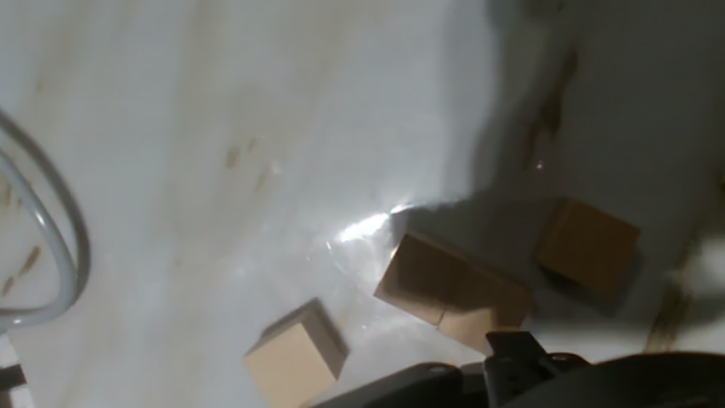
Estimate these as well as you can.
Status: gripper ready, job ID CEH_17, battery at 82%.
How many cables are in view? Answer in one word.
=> One
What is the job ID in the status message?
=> The job ID is CEH_17.
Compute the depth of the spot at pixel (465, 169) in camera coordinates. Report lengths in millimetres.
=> Roughly 286 mm.
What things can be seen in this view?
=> There are some tan wooden blocks and a pale cable on a light, shiny surface, with part of a black gripper at the bottom edge.
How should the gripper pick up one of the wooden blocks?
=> Line the jaws up with two opposite flat sides of the block, close them gently, and lift straight up without knocking the other blocks.
